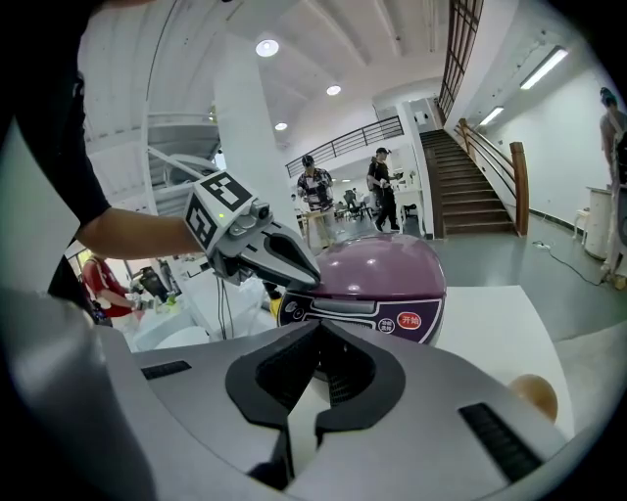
Depth of point (x=306, y=142) from the viewer? Say it as you would aloud.
Answer: twenty-one feet
From the viewpoint of this shot, is the red button @ (x=408, y=322) under 0.9 feet away?
Answer: yes
So how far is point (x=345, y=185) from the red button @ (x=408, y=322)? Say it as you would aloud.
Answer: twenty-three feet
